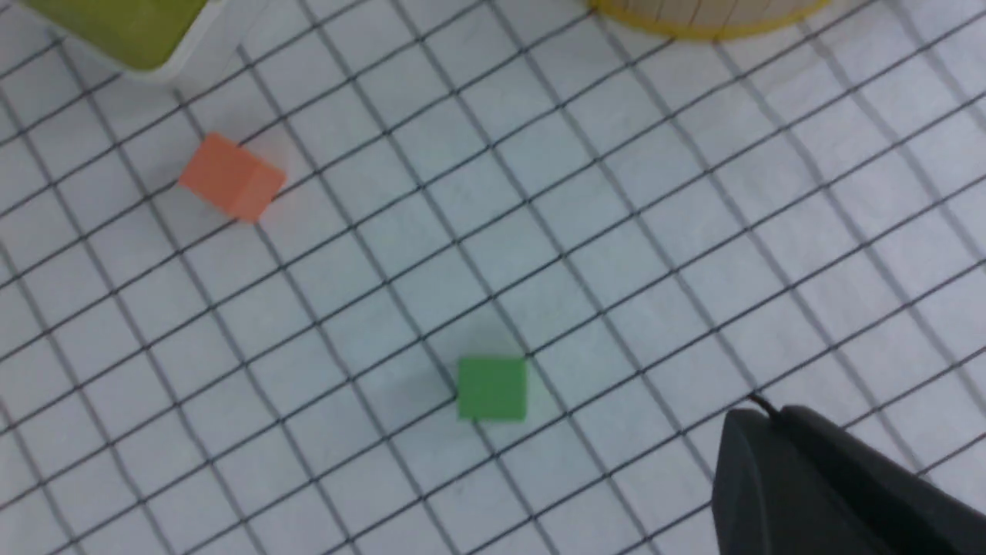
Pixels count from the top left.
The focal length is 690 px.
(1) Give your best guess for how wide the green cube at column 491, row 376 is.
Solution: 3.5 cm.
